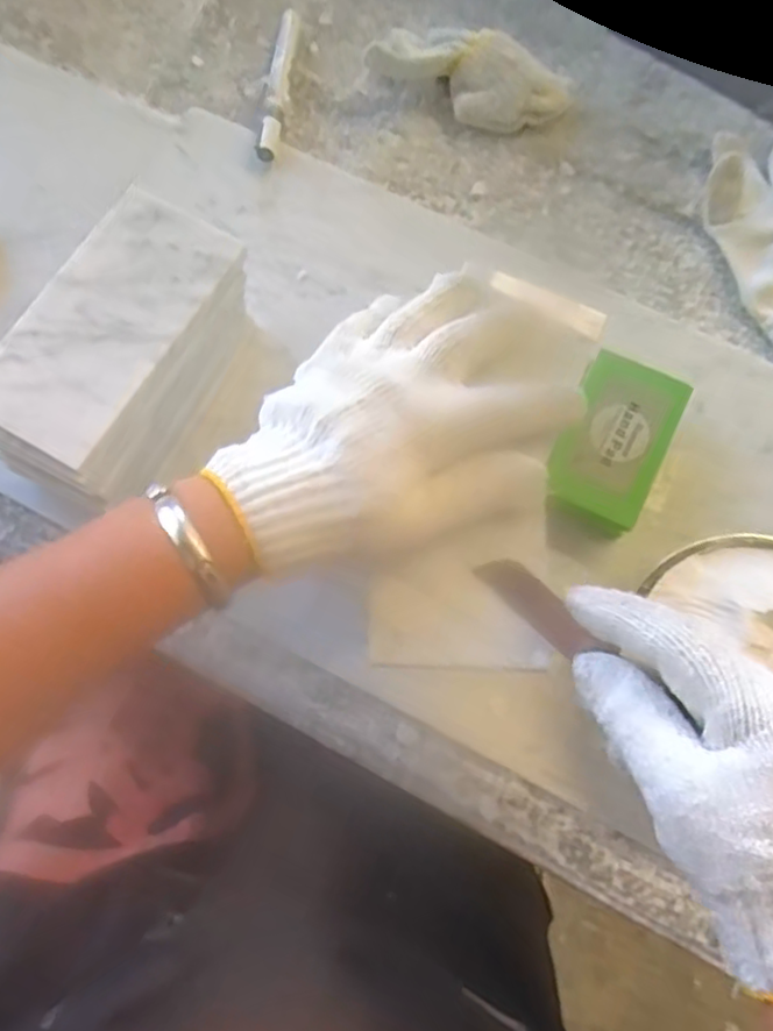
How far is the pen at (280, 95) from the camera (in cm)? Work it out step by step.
Edge pixels: (289, 8), (266, 162)
True span across the line of sight ≈ 11.1 cm
Span in pixels = √((289 - 266)² + (162 - 8)²) = 156 px
Focal length ≈ 760 px
Distance = focal length × true span / span in pixels = 760 × 11.1 / 156 = 54.1 cm
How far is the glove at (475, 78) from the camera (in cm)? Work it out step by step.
Edge pixels: (393, 29), (551, 122)
True span across the line of sight ≈ 13.1 cm
Span in pixels = √((551 - 393)² + (122 - 29)²) = 183 px
Distance = focal length × true span / span in pixels = 760 × 13.1 / 183 = 54.4 cm
